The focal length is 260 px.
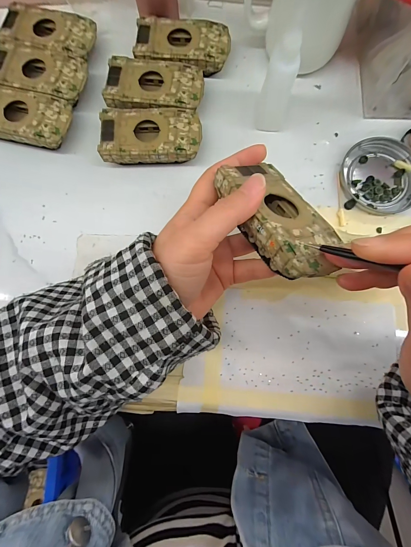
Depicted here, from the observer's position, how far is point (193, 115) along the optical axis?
0.25m

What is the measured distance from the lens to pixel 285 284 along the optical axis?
240mm

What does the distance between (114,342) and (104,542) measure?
0.15 m

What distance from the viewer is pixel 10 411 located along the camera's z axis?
0.16m

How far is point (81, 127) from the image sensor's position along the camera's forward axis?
276mm

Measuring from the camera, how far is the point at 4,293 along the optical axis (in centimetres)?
24.9

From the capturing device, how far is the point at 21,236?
0.26m

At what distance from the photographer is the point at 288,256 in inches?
5.58

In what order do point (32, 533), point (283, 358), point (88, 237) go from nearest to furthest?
point (32, 533) < point (283, 358) < point (88, 237)

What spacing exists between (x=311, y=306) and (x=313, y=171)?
13.7 cm

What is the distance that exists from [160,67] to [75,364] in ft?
0.94

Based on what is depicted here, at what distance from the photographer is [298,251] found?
14.5 centimetres

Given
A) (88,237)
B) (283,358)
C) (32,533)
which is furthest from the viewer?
(88,237)

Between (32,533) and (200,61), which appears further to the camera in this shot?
(200,61)

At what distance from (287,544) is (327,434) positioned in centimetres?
28.7

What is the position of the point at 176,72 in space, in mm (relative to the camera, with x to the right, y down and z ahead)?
(-29, -203, 258)

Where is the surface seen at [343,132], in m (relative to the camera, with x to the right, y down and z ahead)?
(0.144, -0.147, 0.268)

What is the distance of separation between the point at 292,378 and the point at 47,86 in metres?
0.37

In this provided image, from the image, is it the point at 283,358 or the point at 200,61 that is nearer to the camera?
the point at 283,358

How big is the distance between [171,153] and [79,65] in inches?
5.56

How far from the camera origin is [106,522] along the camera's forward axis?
0.18 metres

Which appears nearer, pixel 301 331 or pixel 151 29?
pixel 301 331

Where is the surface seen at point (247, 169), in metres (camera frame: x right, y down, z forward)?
(0.030, -0.075, 0.183)
